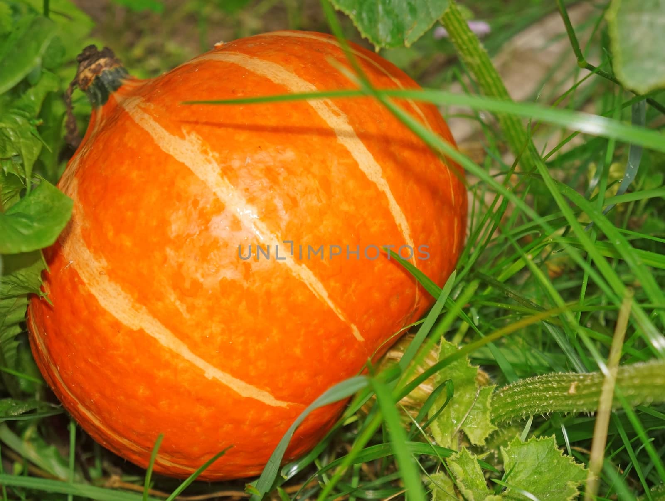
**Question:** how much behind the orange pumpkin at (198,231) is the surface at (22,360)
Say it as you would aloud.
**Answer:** nine centimetres

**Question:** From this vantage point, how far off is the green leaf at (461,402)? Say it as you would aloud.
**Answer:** forty centimetres

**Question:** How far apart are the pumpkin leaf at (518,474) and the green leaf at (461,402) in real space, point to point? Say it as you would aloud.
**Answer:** four centimetres

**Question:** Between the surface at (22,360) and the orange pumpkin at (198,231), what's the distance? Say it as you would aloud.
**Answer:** fourteen centimetres

